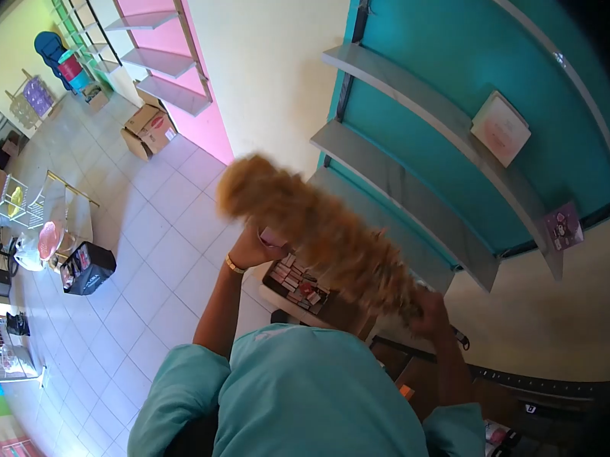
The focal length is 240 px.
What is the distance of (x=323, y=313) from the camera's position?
47.80 inches

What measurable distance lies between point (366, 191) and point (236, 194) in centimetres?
58.1

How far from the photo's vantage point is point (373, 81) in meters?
0.290

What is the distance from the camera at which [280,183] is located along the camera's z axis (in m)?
0.268

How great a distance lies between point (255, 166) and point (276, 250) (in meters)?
0.126

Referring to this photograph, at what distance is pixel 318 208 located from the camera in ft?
0.910

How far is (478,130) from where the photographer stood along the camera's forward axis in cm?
25.9

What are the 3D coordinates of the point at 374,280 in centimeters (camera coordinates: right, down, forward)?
(9.0, 6.6, 28.7)

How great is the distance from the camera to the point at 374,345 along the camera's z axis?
1128mm

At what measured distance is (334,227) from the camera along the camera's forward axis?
28.1cm

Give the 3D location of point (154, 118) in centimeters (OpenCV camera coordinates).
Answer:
(-101.8, -78.6, 125.4)

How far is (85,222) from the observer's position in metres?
1.123

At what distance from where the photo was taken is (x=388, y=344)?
1.093 metres

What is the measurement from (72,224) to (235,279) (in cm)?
177.2

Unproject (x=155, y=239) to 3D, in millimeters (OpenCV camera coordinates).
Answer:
(-953, 63, 1287)
